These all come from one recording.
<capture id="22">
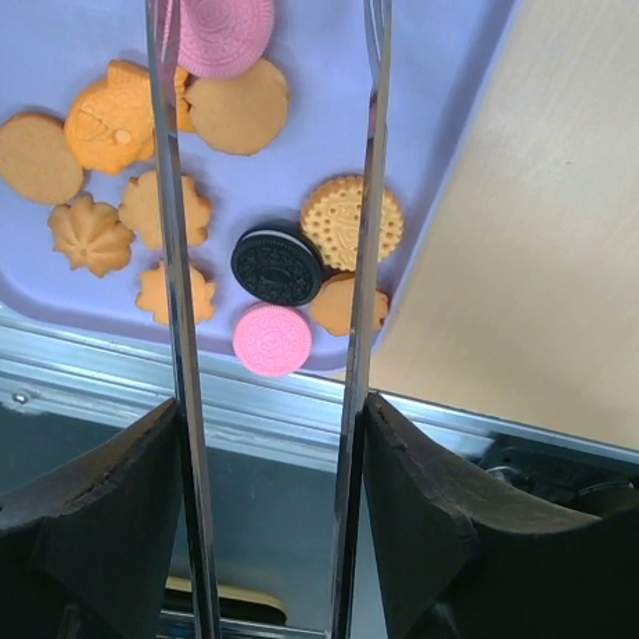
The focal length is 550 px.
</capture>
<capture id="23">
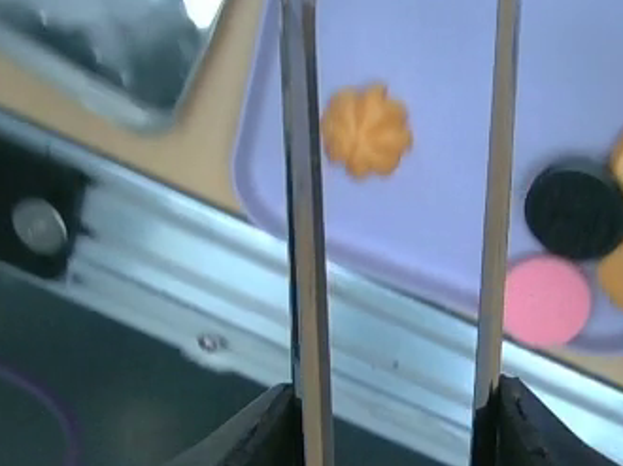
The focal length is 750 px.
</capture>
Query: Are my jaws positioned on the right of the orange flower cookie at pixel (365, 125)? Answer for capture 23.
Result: Yes
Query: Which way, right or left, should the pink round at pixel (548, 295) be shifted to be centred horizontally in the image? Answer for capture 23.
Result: Left
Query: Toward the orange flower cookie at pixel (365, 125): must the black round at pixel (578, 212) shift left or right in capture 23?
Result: Left
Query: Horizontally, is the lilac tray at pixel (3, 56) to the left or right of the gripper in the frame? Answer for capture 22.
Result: Left
